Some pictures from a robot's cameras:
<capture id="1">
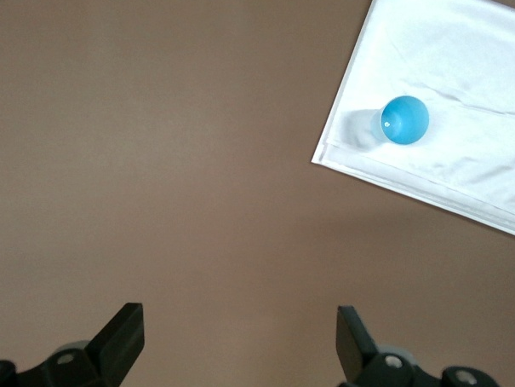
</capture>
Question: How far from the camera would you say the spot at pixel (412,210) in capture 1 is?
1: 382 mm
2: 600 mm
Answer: 2

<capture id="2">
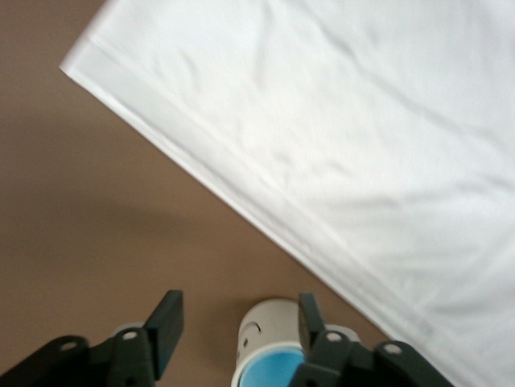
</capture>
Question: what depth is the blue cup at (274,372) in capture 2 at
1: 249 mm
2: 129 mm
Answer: 1

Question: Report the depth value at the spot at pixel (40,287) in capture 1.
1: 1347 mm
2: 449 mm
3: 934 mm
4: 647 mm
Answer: 4

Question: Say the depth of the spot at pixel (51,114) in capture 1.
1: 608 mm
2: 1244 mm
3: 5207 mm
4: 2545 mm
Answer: 1

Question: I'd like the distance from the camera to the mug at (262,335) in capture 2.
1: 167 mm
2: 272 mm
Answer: 2

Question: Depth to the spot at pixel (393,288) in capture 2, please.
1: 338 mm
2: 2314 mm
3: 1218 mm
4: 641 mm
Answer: 1

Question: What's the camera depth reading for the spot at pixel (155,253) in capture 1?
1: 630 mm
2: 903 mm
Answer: 1

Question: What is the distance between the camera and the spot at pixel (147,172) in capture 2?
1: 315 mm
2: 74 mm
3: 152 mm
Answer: 1

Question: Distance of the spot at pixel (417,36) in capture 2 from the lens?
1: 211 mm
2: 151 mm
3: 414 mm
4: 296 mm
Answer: 4

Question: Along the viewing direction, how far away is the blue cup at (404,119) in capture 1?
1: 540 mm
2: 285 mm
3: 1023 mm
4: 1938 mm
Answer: 1

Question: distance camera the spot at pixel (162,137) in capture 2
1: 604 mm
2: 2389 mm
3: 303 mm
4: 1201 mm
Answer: 3

